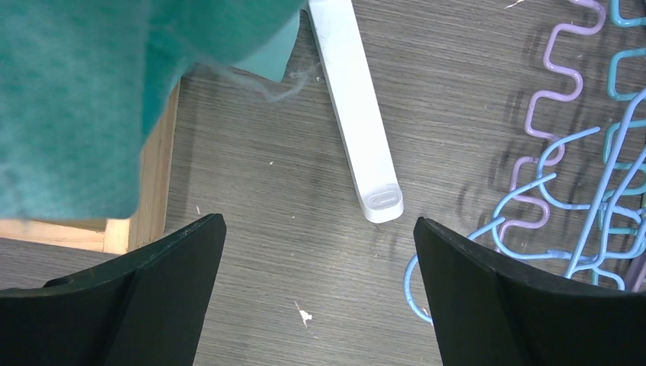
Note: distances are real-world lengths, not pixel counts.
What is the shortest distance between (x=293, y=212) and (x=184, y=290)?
0.155 meters

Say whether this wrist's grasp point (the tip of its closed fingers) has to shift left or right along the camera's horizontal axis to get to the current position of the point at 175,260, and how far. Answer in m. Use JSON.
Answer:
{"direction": "left", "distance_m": 0.044}

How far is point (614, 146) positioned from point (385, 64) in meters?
0.166

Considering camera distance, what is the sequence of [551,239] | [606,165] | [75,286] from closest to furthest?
[75,286] < [606,165] < [551,239]

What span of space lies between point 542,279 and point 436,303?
0.161ft

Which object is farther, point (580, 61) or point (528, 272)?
point (580, 61)

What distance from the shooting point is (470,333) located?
0.093 m

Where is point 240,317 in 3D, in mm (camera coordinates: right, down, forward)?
(-68, 109, 271)

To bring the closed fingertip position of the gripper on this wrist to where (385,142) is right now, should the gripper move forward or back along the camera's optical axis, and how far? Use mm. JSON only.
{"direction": "forward", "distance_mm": 85}

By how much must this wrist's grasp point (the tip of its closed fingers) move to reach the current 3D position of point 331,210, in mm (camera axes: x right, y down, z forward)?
(9, 2, 111)

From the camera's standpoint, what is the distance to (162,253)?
9.7 cm

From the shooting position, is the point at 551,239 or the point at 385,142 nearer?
the point at 385,142

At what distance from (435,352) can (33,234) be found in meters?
0.307

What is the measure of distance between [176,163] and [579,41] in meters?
0.320

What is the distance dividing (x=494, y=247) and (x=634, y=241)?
0.316ft

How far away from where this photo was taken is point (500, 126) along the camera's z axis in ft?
0.823

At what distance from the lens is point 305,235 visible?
10.34 inches

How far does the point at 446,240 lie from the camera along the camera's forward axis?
4.37 inches

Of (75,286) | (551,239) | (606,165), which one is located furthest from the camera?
(551,239)

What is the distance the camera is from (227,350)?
0.274 m

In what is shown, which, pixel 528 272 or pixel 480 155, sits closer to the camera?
pixel 528 272

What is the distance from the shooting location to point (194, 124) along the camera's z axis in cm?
25.4

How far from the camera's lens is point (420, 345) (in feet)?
0.890

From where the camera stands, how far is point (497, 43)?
0.244m

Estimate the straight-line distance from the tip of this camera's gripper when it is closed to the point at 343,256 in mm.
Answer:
123

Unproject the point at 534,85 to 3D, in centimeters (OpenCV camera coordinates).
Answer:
(16.0, -7.6, 24.7)

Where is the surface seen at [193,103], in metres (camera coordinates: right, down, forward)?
(-0.100, -0.063, 0.253)
